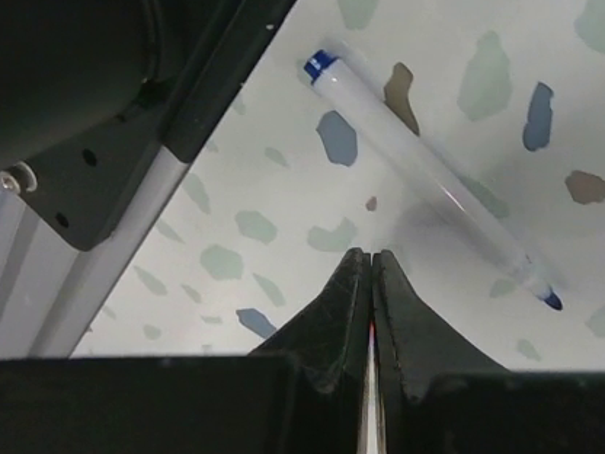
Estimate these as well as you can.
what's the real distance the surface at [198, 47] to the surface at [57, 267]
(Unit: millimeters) 154
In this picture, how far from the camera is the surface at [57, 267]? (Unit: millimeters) 268
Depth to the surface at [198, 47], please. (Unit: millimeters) 153
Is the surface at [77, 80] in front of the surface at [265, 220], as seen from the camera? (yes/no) Yes.
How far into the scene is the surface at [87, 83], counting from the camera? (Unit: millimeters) 137
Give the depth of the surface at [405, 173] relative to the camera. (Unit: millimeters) 148
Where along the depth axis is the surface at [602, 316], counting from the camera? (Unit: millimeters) 139
